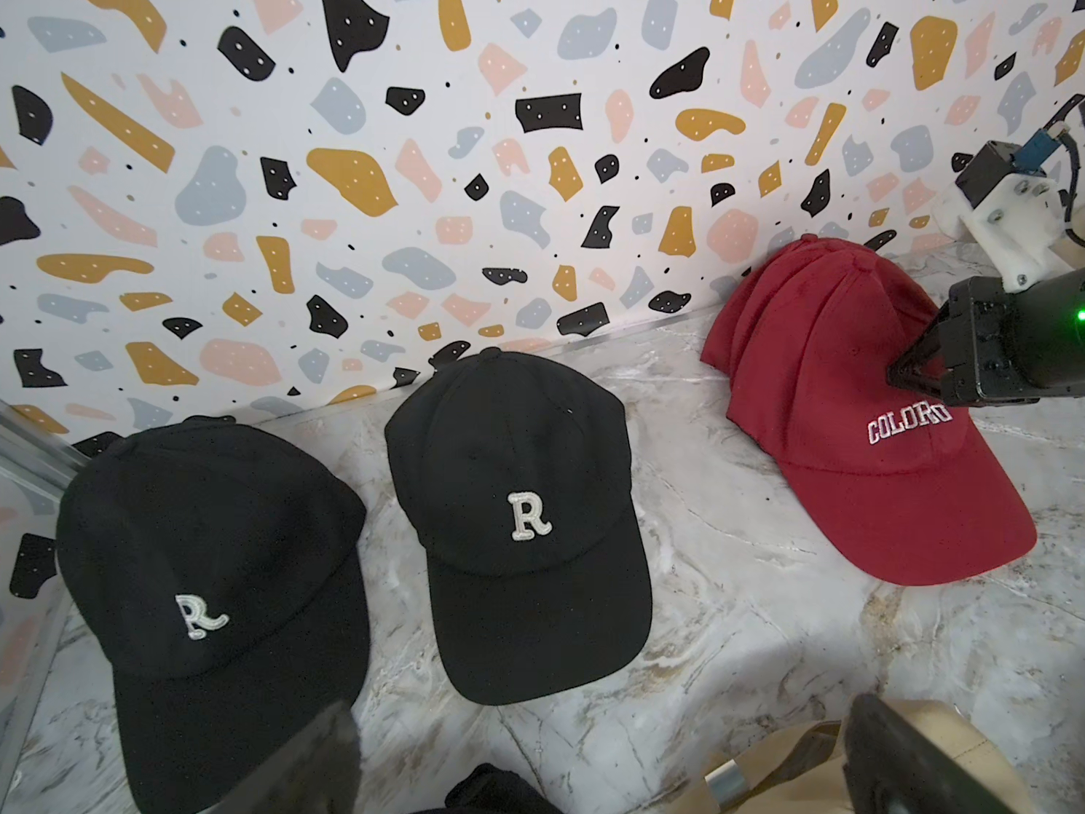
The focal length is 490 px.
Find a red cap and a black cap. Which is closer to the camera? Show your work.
Red cap: at (891, 467), depth: about 37.2 cm
Black cap: at (507, 437), depth: about 33.4 cm
Depths: 33.4 < 37.2
Closer: black cap
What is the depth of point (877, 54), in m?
0.406
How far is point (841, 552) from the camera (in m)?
0.367
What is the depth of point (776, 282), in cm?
42.8
